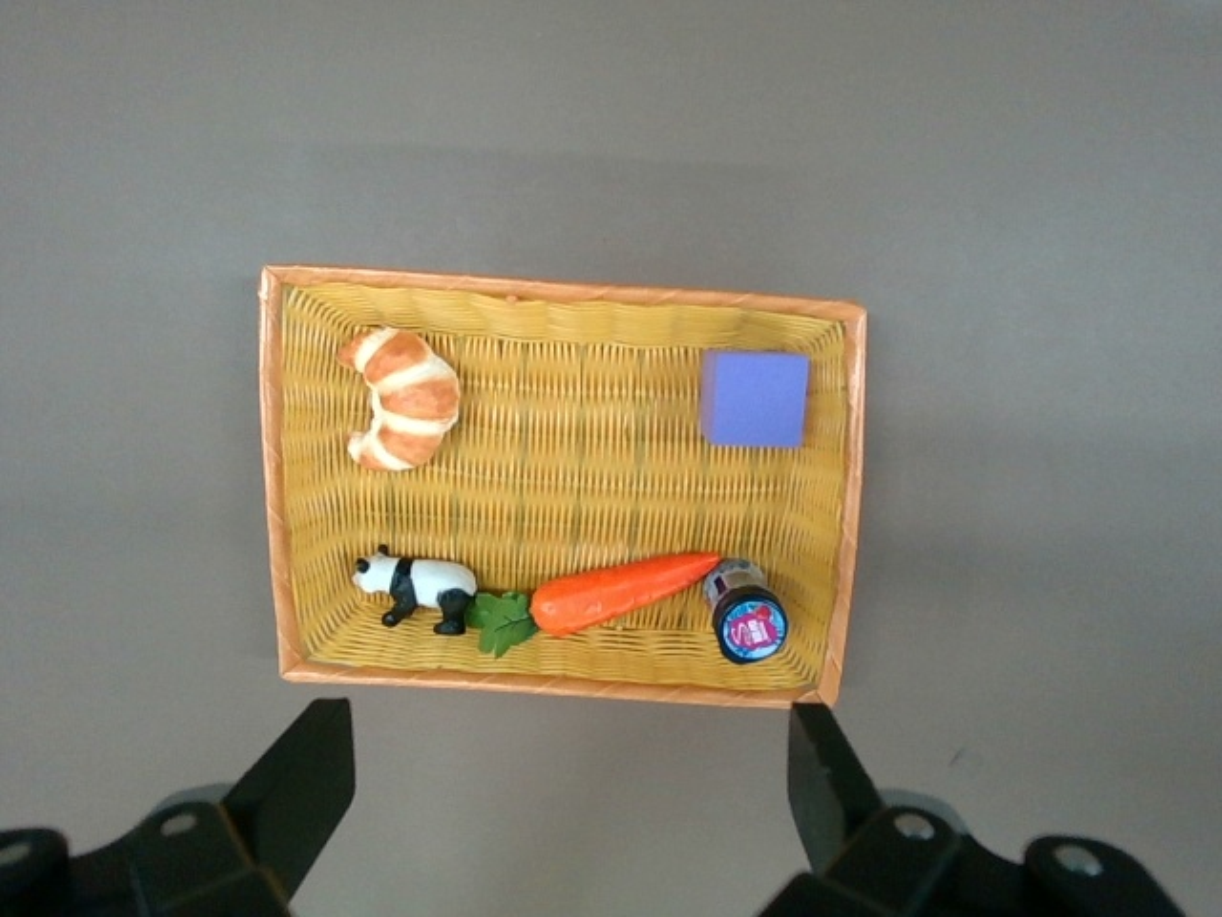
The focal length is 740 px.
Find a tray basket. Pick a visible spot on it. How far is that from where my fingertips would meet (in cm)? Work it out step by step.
Where the fingertips would meet: pixel (570, 746), depth ≈ 16.4 cm
Tray basket: pixel (554, 297), depth ≈ 48.0 cm
Forward = object depth - fingertip depth = 48.0 - 16.4 = 31.6 cm
Right of the fingertips ≈ -3.0 cm
Down from the fingertips ≈ -17.2 cm
Distance = sqrt(forward^2 + right^2 + down^2) = sqrt(31.6^2 + (-3.0)^2 + (-17.2)^2) = 36.1 cm
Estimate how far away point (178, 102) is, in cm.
51.4
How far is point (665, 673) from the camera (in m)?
0.54
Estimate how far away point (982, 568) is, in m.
0.58
